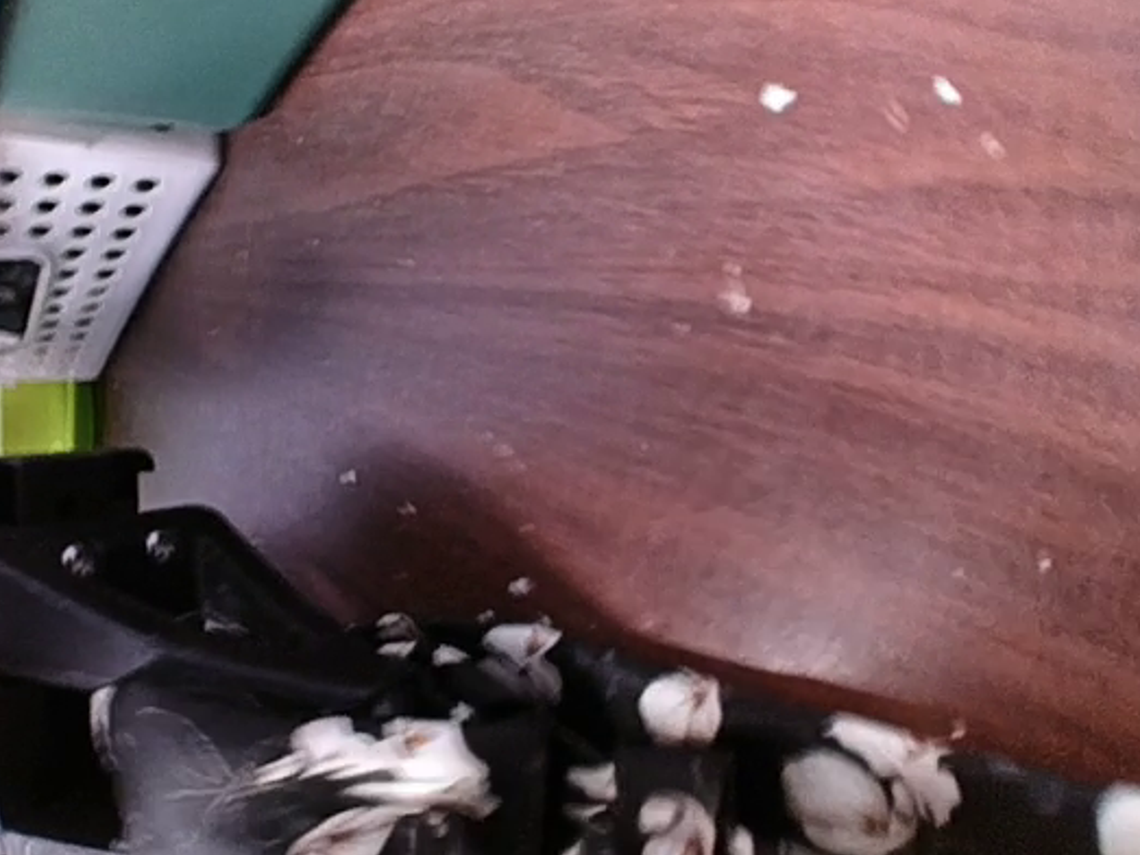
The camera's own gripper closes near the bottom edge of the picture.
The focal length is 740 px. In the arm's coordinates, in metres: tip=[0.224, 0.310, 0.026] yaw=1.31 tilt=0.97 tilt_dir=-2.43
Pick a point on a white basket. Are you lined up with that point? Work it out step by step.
White basket: at (70, 208)
Going straight down, the gripper lands at: (506, 845)
Offset right in the image ≈ -0.170 m
Offset up in the image ≈ 0.143 m
Image right, in the arm's axes = (cos(yaw), sin(yaw)) = (cos(1.31), sin(1.31)) = (0.258, 0.966)
Image up, in the arm's axes = (-sin(yaw), cos(yaw)) = (-0.966, 0.258)
Move = offset right × image right + offset up × image up = -0.170 × (0.258, 0.966) + 0.143 × (-0.966, 0.258) = (-0.182, -0.127) m
New position = tip + move = (0.224, 0.310) + (-0.182, -0.127) = (0.042, 0.183) m
Length of the move = √((-0.182)² + (-0.127)²) = 0.222 m
Lined up (within 0.02 m)? 0.222 ≥ 0.02, so no
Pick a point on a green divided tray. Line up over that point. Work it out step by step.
Green divided tray: at (107, 27)
Going straight down, the gripper lands at: (506, 845)
Offset right in the image ≈ -0.080 m
Offset up in the image ≈ 0.155 m
Image right, in the arm's axes = (cos(yaw), sin(yaw)) = (cos(1.31), sin(1.31)) = (0.258, 0.966)
Image up, in the arm's axes = (-sin(yaw), cos(yaw)) = (-0.966, 0.258)
Move = offset right × image right + offset up × image up = -0.080 × (0.258, 0.966) + 0.155 × (-0.966, 0.258) = (-0.170, -0.037) m
New position = tip + move = (0.224, 0.310) + (-0.170, -0.037) = (0.054, 0.273) m
Length of the move = √((-0.170)² + (-0.037)²) = 0.174 m
Lined up before moving (within 0.02 m)? 0.174 ≥ 0.02, so no
